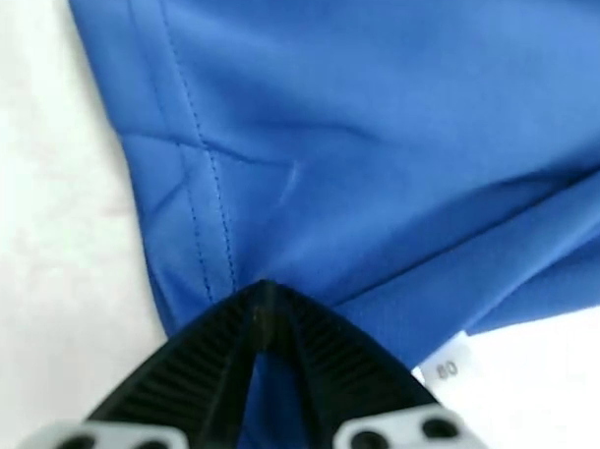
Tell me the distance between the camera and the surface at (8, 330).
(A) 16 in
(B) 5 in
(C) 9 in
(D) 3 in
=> (B) 5 in
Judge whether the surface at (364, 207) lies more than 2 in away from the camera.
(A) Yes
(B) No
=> (A) Yes
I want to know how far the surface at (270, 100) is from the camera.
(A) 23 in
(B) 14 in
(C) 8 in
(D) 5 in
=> (D) 5 in
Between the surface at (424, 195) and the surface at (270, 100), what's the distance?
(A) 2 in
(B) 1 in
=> (A) 2 in
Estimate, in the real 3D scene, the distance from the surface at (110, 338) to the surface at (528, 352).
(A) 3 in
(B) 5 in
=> (B) 5 in
